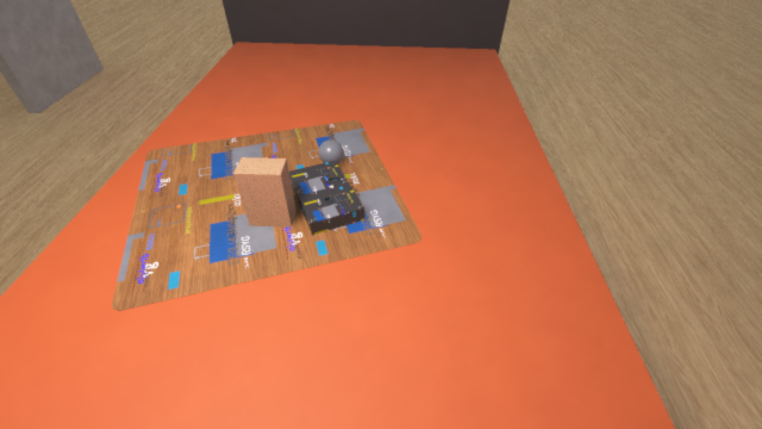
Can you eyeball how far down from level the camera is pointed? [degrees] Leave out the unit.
43
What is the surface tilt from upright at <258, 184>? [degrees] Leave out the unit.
0
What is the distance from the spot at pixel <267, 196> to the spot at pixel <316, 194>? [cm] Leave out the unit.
7.8
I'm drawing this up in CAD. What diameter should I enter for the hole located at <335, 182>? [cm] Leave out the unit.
2.7
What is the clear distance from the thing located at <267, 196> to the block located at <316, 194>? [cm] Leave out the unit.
0.7
